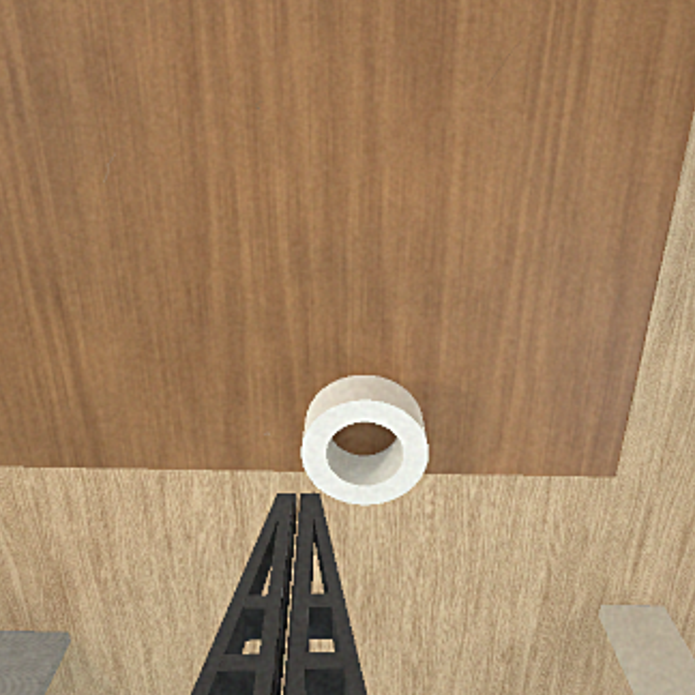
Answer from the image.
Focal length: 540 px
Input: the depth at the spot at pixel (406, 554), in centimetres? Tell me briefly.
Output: The spot at pixel (406, 554) sits 132.5 centimetres from the camera.
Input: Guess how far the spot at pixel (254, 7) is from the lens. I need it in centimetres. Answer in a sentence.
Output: The distance from the camera to the spot at pixel (254, 7) is 16.9 centimetres.
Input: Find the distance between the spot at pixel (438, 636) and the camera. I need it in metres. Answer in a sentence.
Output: The distance from the camera to the spot at pixel (438, 636) is 1.449 metres.
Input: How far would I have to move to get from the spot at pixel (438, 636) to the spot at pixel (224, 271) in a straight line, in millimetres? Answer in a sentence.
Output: The actual distance between the spot at pixel (438, 636) and the spot at pixel (224, 271) is close to 1449 millimetres.
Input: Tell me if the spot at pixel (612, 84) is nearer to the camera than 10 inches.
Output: yes
